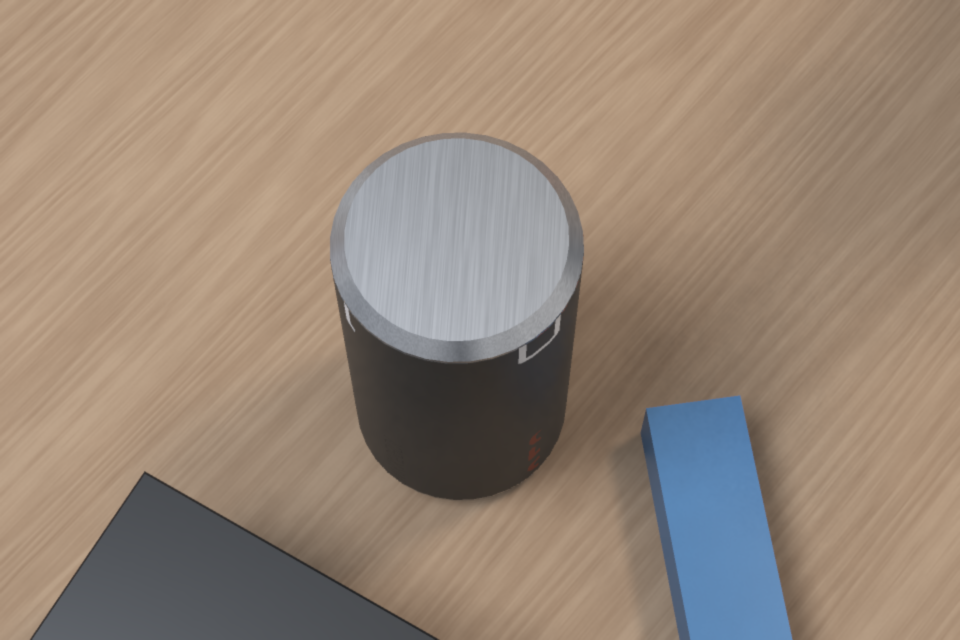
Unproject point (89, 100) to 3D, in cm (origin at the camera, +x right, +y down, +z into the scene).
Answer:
(-13.3, -7.5, 63.6)

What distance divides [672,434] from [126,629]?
176 millimetres

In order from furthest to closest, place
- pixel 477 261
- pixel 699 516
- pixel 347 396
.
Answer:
pixel 347 396, pixel 699 516, pixel 477 261

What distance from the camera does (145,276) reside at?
2.000 feet

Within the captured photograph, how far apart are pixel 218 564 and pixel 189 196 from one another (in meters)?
0.168

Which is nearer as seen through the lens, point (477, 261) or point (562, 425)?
point (477, 261)

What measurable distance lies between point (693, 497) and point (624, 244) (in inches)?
3.87

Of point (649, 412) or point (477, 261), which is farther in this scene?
point (649, 412)

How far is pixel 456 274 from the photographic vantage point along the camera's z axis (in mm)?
476

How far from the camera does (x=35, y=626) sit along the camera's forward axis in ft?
1.849

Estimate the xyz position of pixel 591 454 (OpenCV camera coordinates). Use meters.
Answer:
(0.035, 0.042, 0.585)

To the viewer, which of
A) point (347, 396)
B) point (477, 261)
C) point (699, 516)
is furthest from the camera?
point (347, 396)

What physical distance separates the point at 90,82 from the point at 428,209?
20.4 cm

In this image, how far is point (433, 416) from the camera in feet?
1.668

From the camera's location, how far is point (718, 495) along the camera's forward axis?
1.826 feet

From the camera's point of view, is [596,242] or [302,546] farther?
[596,242]

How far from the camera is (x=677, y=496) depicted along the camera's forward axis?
0.556 metres

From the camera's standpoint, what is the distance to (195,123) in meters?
0.632

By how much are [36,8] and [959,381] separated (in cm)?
33.8

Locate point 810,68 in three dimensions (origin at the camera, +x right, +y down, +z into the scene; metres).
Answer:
(0.114, -0.086, 0.641)

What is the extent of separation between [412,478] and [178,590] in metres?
0.098

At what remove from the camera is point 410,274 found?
0.476 m

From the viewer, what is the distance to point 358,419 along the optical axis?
0.576 metres
